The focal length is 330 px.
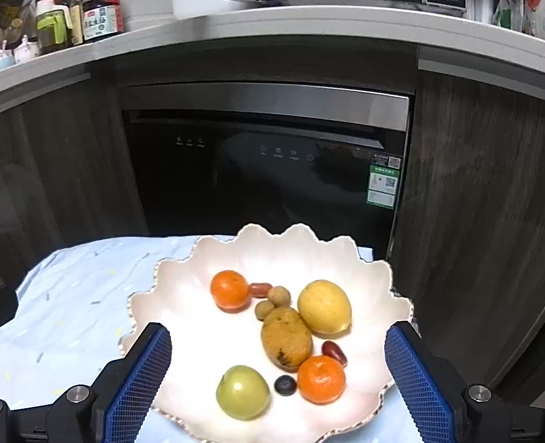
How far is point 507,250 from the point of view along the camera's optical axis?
0.416m

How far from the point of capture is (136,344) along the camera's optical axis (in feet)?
0.313

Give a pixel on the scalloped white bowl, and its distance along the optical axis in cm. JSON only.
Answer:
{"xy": [177, 289], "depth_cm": 36.9}

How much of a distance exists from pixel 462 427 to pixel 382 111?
42.2 cm

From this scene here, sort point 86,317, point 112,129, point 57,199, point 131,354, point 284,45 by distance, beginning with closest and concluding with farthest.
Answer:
point 131,354, point 86,317, point 284,45, point 57,199, point 112,129

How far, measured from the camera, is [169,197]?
72.1 cm

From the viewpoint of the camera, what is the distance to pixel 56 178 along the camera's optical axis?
1.920 ft

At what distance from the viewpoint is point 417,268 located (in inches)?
20.30

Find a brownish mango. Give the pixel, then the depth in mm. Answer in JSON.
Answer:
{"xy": [285, 337], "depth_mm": 301}

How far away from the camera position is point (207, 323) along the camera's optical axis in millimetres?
364

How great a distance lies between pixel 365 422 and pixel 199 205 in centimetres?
56.3

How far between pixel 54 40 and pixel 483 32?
908 millimetres

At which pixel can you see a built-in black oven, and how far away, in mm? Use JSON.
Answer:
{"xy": [267, 172], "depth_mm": 563}

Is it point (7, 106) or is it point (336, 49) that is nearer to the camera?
point (336, 49)

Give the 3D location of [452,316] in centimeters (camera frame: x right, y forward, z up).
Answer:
(33.3, 52.6, -17.3)

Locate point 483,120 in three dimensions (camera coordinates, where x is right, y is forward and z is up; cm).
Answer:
(27.4, 35.3, 13.5)

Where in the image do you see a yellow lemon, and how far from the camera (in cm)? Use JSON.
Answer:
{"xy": [325, 308], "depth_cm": 31.8}

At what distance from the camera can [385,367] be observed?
26.6cm

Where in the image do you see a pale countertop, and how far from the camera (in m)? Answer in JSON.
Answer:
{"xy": [326, 22], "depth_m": 0.361}

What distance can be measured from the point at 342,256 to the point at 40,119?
0.610 meters

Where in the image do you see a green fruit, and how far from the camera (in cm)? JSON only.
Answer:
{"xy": [243, 392], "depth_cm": 24.9}

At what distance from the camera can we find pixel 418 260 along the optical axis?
507 mm

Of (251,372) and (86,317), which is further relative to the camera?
(86,317)
